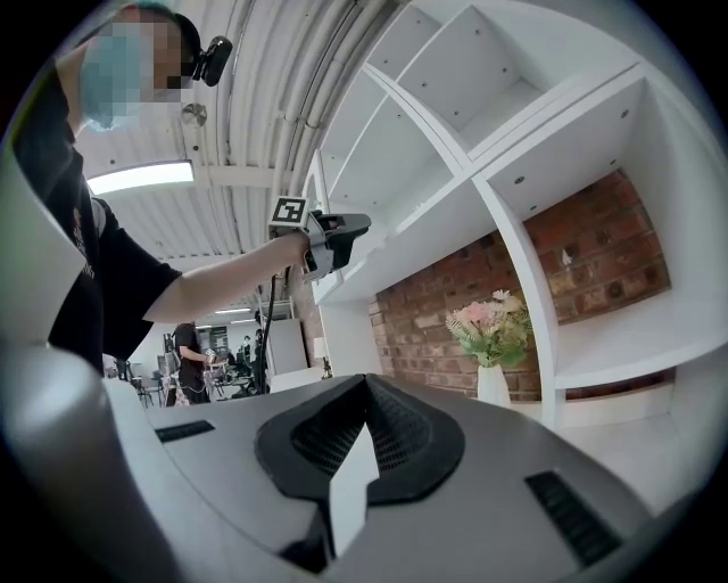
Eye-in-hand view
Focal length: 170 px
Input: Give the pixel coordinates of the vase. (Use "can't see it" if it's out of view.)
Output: column 493, row 386
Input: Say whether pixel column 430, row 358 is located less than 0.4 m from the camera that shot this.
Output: Nope
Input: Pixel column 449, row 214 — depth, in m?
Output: I'd estimate 0.257 m.
